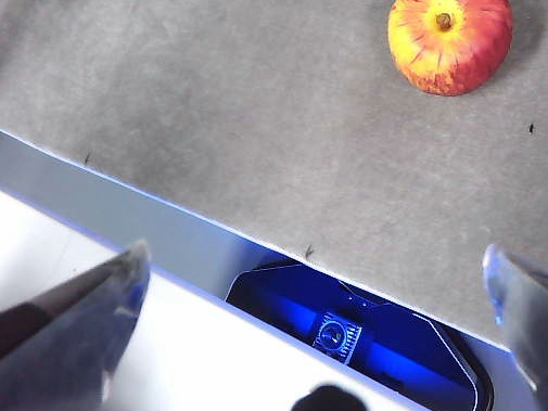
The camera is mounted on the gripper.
1. Does the hand have to go higher or lower in its camera image to point at the apple at 450,20?
up
2. Relative to my fingertips, how far to the side is the apple at 450,20 in centimetres?
right: 7.2 centimetres
3. Report the distance the apple at 450,20 lies ahead of the fingertips along the gripper's heading. [centimetres]
16.7 centimetres
